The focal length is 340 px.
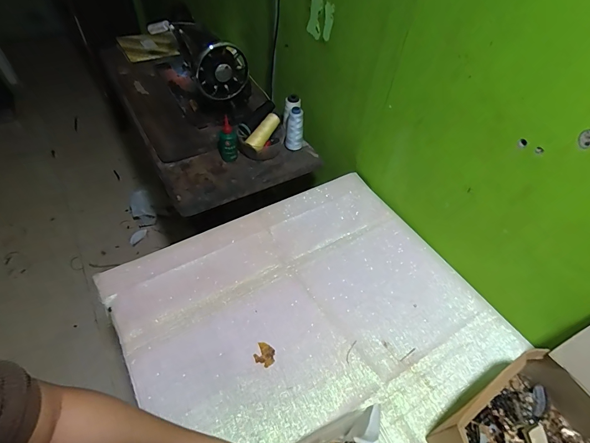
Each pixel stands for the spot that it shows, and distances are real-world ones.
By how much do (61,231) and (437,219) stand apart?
1.695 metres

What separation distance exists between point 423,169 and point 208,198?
0.467 meters

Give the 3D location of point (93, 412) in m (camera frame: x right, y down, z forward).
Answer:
(-0.194, 0.183, 0.325)

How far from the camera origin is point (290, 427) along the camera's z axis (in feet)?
1.641

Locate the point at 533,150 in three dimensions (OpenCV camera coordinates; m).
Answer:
(0.333, -0.099, 0.474)

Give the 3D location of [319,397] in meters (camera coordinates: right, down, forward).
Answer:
(0.037, 0.273, 0.525)

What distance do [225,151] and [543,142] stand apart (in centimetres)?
63.8

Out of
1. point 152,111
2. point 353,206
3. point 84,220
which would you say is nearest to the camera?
point 353,206

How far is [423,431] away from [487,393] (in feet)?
0.408

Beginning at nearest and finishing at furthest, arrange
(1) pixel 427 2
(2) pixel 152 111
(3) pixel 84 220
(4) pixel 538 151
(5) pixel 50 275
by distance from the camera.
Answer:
(4) pixel 538 151 < (1) pixel 427 2 < (2) pixel 152 111 < (5) pixel 50 275 < (3) pixel 84 220

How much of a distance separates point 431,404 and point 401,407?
49 mm

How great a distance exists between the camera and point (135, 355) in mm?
546

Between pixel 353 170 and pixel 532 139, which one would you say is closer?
pixel 532 139

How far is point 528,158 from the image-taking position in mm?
482

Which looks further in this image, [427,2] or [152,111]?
[152,111]

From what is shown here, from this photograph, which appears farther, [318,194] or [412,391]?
[318,194]

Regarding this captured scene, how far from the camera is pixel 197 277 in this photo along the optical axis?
64.7 cm

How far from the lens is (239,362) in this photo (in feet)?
1.813

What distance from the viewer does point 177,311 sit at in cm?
60.2

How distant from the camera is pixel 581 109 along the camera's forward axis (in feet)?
1.355

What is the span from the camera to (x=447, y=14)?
19.96 inches

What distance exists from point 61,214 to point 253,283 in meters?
1.409

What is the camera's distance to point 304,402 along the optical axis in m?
0.519
